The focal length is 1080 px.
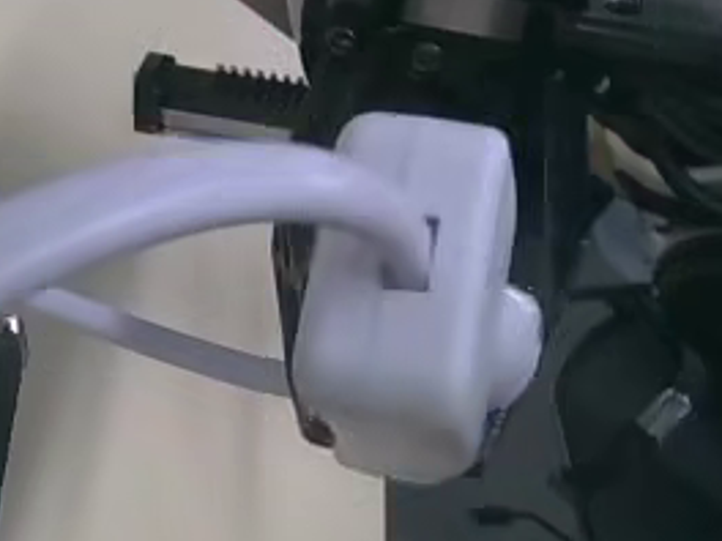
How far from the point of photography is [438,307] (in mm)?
89

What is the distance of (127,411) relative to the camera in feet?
0.972

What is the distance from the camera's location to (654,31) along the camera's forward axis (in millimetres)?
170

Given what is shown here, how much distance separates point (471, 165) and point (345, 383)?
2.2 centimetres

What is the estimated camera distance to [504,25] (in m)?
0.166

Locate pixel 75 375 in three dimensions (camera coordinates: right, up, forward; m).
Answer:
(-0.078, -0.029, 0.292)

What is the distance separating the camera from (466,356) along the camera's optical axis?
0.294 ft

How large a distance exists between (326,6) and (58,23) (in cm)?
28.1

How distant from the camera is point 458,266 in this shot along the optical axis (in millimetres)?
91

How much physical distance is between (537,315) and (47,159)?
0.259 m

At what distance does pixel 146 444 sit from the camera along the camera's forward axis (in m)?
0.292

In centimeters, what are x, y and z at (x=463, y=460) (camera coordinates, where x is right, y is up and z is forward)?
(0.9, -1.7, 9.6)

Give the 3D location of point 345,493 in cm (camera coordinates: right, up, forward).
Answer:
(-0.5, -7.0, 34.0)

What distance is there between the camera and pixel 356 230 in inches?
3.27

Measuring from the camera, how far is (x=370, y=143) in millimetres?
96

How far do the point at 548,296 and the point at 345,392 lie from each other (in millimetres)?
79
